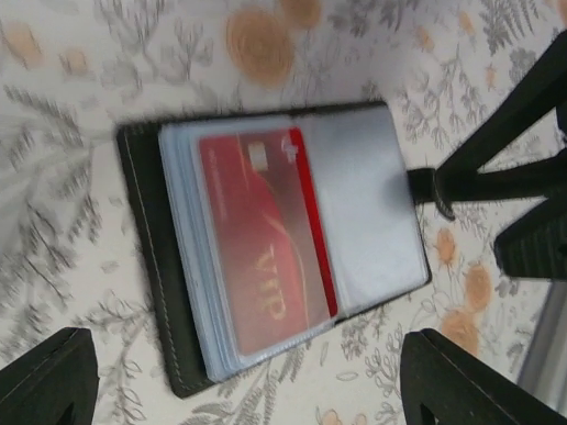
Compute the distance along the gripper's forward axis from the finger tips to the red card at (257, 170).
The gripper's remaining advance to be level with the red card at (257, 170) is 10.8 centimeters.
